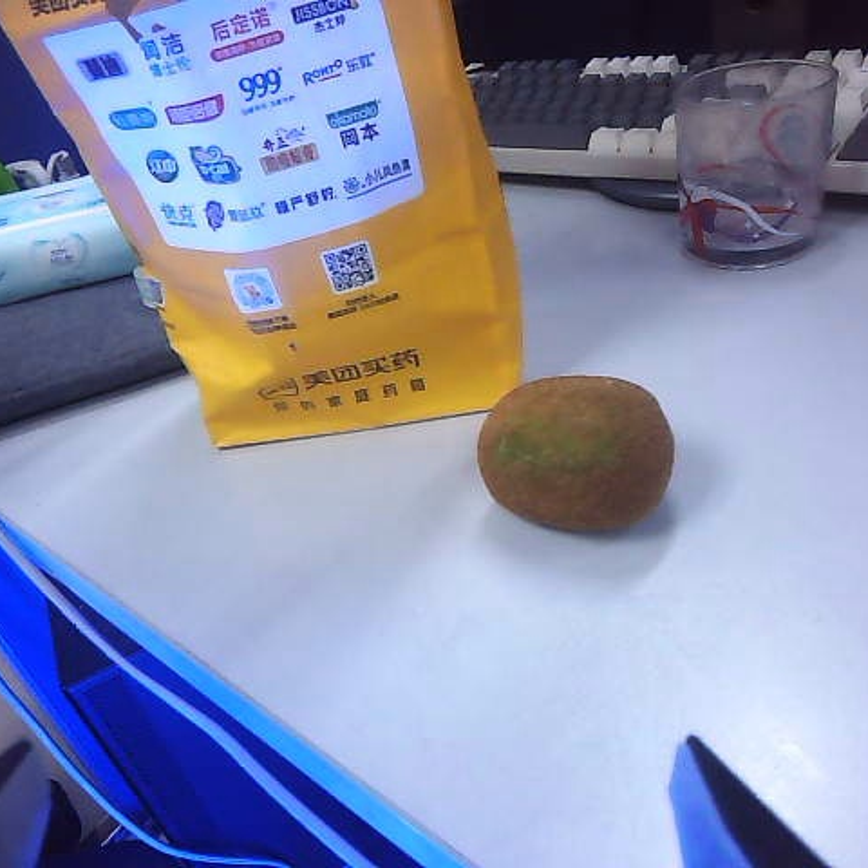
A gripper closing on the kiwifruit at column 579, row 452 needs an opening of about 0.071 metres.
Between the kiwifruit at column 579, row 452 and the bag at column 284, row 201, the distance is 0.143 metres.
